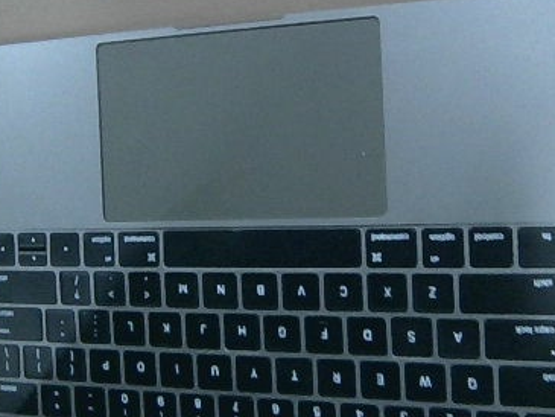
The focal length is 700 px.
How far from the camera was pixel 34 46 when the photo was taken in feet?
1.152

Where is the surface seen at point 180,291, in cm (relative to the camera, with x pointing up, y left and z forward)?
(-3.9, 4.6, 33.4)

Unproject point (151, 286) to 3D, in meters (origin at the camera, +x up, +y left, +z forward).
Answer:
(-0.037, 0.060, 0.339)

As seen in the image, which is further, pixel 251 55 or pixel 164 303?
pixel 164 303

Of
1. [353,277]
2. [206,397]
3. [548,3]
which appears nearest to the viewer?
[548,3]

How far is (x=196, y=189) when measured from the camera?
32.8cm

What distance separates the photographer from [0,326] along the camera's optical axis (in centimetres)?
36.8

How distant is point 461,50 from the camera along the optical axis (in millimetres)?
287

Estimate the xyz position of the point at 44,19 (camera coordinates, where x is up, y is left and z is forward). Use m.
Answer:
(0.096, 0.118, 0.354)

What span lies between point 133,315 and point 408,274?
0.134 metres

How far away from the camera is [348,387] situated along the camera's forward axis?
312 millimetres

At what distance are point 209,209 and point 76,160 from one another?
0.074 metres

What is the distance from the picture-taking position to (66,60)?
13.61 inches

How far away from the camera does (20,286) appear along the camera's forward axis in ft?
1.190

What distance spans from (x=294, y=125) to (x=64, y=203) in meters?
0.124

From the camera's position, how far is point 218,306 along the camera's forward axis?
32.9cm

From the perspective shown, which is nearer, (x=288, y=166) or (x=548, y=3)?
(x=548, y=3)

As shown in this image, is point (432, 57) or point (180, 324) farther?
point (180, 324)

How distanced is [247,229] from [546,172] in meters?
0.131

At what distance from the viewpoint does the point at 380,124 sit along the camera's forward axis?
0.984ft

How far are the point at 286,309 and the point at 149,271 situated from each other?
70 mm

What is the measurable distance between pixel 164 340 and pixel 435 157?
0.501ft

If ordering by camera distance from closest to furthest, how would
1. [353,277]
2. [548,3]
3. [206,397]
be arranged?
[548,3], [353,277], [206,397]
